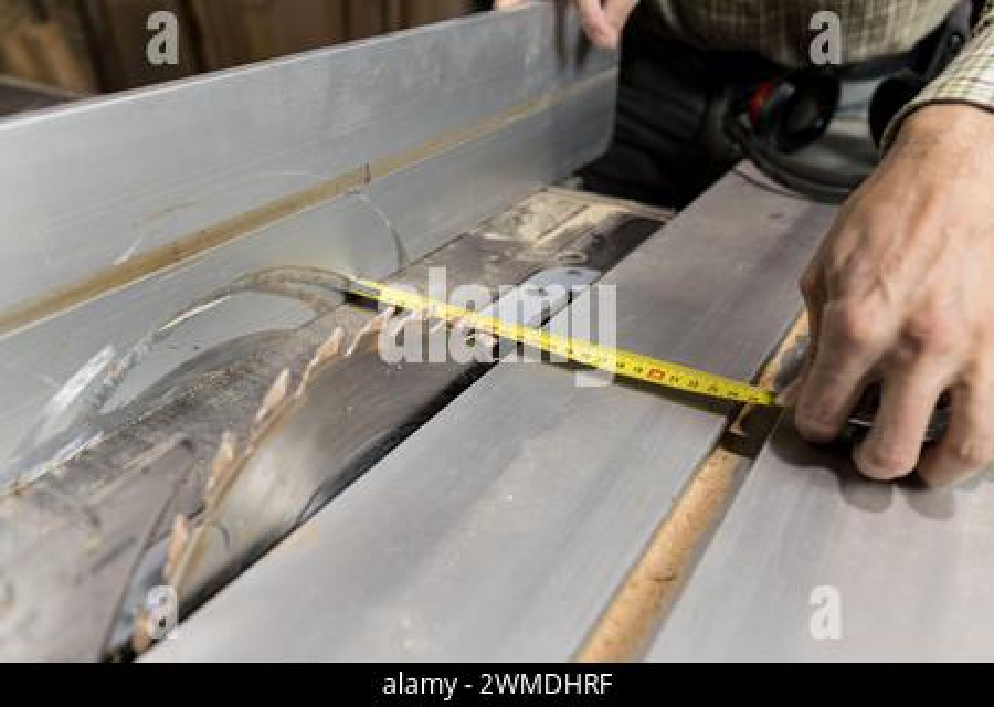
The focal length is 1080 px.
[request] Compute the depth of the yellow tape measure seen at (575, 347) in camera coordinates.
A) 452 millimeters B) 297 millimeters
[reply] A)
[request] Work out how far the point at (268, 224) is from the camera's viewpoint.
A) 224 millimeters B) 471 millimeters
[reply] B)
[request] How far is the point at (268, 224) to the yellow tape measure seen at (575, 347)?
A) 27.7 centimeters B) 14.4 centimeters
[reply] B)
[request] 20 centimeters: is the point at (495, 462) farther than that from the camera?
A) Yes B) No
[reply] A)
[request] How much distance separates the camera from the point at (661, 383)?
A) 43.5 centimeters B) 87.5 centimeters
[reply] A)
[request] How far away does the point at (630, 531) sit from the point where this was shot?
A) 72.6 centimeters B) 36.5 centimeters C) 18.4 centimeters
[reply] B)
